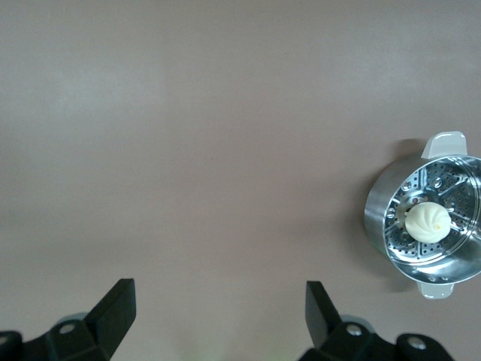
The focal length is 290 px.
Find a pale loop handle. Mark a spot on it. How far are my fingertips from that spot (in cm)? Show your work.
Where the fingertips would meet: at (223, 287), depth ≈ 16.4 cm
Pale loop handle: at (448, 143), depth ≈ 48.7 cm
Forward = object depth − fingertip depth = 48.7 − 16.4 = 32.3 cm
Right of the fingertips ≈ 35.9 cm
Down from the fingertips ≈ -12.5 cm
Distance = √(forward² + right² + down²) = √(32.3² + 35.9² + (-12.5)²) = 49.9 cm
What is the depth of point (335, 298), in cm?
61.2
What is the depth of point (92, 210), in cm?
55.7
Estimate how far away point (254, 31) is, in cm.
50.4
